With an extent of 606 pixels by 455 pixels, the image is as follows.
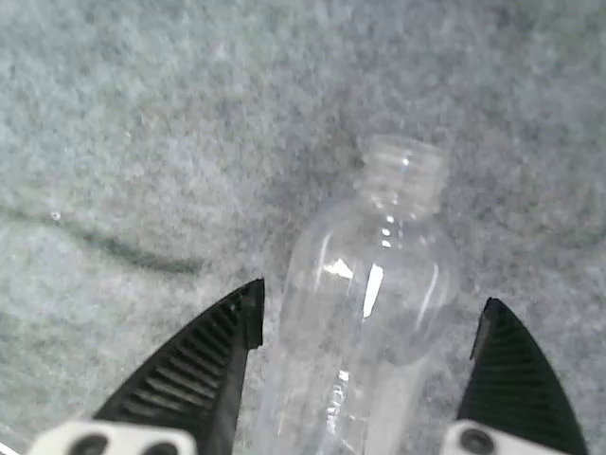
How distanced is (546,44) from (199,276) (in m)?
0.12

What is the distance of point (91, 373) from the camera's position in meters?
0.15

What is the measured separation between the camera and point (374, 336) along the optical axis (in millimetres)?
131

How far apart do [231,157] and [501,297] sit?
0.09m

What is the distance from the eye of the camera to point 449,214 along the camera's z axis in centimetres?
12.5

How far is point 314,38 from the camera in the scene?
0.11 meters

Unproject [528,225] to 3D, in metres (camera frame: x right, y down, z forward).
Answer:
(0.064, -0.001, 0.126)

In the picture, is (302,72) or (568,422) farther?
(302,72)

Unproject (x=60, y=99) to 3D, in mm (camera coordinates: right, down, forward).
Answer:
(-67, -34, 114)

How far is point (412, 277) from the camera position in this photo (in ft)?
0.43

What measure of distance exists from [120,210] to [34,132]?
0.03 metres

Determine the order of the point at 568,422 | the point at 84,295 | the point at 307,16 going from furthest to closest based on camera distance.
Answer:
the point at 84,295 → the point at 307,16 → the point at 568,422

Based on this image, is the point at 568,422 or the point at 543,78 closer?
the point at 568,422

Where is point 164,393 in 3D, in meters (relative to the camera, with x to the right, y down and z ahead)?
(-0.030, 0.034, 0.088)

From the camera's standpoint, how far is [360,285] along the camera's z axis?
12.8 centimetres

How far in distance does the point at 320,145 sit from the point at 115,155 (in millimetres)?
57

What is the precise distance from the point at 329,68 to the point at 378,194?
0.121 feet

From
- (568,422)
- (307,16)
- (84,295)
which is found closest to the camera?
(568,422)

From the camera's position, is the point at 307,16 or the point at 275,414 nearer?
the point at 307,16

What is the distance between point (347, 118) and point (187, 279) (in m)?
0.07

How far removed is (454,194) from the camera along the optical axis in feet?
0.40

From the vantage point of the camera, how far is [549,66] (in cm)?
10.9

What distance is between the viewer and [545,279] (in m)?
0.13
